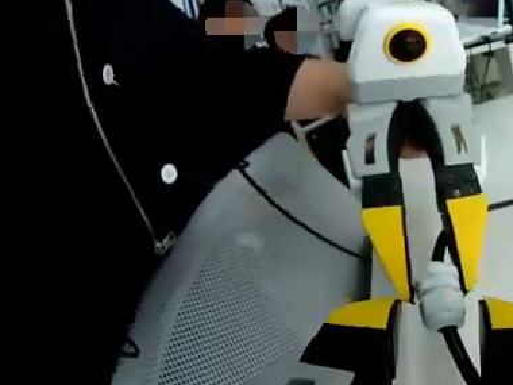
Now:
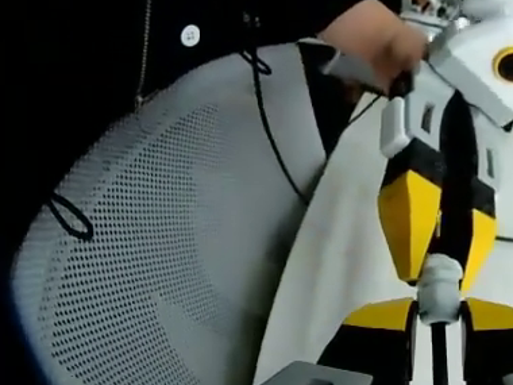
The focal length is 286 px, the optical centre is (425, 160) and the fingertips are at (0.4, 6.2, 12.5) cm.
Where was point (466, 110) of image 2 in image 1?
[418, 106]
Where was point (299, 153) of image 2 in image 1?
[339, 222]
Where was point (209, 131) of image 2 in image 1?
[241, 245]
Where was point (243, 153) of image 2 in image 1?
[282, 248]
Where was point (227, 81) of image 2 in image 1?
[235, 198]
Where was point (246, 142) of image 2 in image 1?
[282, 237]
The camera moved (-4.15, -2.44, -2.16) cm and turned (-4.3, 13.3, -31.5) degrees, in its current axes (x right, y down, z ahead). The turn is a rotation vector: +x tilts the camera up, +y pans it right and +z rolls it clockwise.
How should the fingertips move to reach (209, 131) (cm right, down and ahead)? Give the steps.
Match in image 1: (241, 245)
Lens distortion: significant, but it mostly cancels in the depth
With the camera's turn undone = (241, 245) rotated by (4.3, -13.3, 31.5) degrees = (116, 88)
Shift in x = 116 - 209 = -93 px
Pixels from centre = 116 - 425 = -309 px
Depth = (focal length * move right - pixels from centre * move ahead) / shift = (286 * (-4.15) - (-309) * (-2.16)) / (-93) = (-1186.9 - 667.44) / (-93) = -1854.34 / (-93) = 19.9 cm
Right of the camera: about -19.1 cm
Down from the camera: about -2.5 cm
From the fingertips = (right, down, depth) - fingertips = (-19.1, -2.5, 19.9) - (0.4, 6.2, 12.5) = (-19.5, -8.7, 7.4) cm
Is that point where the fingertips would close? no
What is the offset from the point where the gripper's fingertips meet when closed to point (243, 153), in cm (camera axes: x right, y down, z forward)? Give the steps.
Match in image 1: (282, 248)
Lens distortion: significant, but it mostly cancels in the depth
With the camera's turn undone = (282, 248) rotated by (4.3, -13.3, 31.5) degrees = (166, 118)
Shift in x = 166 - 243 = -77 px
Pixels from centre = 166 - 425 = -259 px
Depth = (focal length * move right - pixels from centre * move ahead) / shift = (286 * (-4.15) - (-259) * (-2.16)) / (-77) = (-1186.9 - 559.44) / (-77) = -1746.34 / (-77) = 22.7 cm
Right of the camera: about -16.9 cm
Down from the camera: about -0.7 cm
From the fingertips = (right, down, depth) - fingertips = (-16.9, -0.7, 22.7) - (0.4, 6.2, 12.5) = (-17.3, -6.9, 10.2) cm
Is that point where the fingertips would close? no
